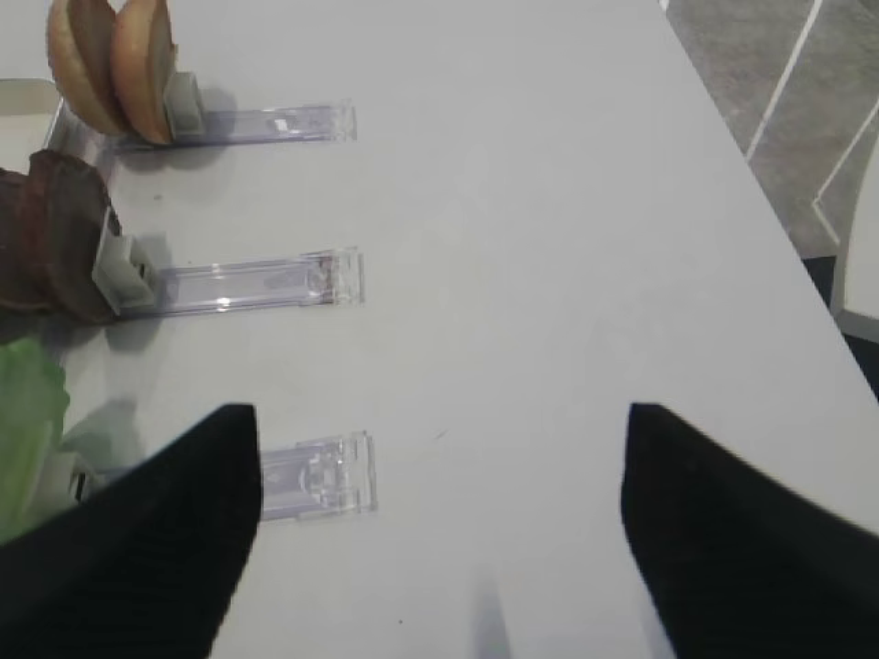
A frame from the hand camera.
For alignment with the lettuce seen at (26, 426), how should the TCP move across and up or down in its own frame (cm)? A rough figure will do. Move 17 cm left and 8 cm down.
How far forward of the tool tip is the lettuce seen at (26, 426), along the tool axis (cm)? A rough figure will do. Estimated 14 cm.
